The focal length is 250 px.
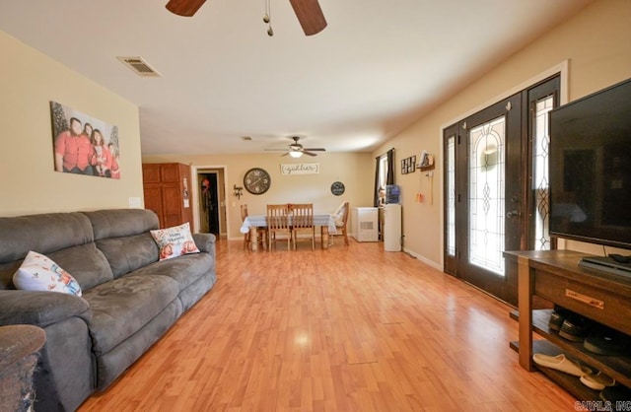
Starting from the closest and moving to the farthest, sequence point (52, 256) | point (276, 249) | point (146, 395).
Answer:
point (146, 395) < point (52, 256) < point (276, 249)

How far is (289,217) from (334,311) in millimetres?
2982

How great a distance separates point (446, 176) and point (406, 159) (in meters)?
1.28

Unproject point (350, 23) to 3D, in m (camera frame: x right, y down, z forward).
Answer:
(0.25, -1.32, 1.82)

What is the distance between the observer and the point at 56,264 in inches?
66.6

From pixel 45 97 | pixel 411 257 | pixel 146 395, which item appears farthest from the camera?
pixel 411 257

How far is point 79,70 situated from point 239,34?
1.75m

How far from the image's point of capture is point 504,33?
77.0 inches

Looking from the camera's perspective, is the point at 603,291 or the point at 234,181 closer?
the point at 603,291

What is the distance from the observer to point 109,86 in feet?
8.97

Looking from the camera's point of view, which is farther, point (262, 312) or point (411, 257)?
point (411, 257)

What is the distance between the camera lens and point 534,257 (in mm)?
1493

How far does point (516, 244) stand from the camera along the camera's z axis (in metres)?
2.34

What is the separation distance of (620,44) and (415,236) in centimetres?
328

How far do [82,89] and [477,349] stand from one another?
4.18 meters

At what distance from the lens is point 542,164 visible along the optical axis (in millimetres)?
2076

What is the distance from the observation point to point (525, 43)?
212cm

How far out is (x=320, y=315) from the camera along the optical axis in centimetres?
232

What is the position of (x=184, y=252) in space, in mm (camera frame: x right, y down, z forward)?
(-1490, 534, 2863)

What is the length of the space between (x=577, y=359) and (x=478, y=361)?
1.66ft

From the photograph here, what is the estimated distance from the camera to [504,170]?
2465 mm

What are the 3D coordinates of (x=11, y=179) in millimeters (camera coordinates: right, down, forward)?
(-2302, -198, 1900)
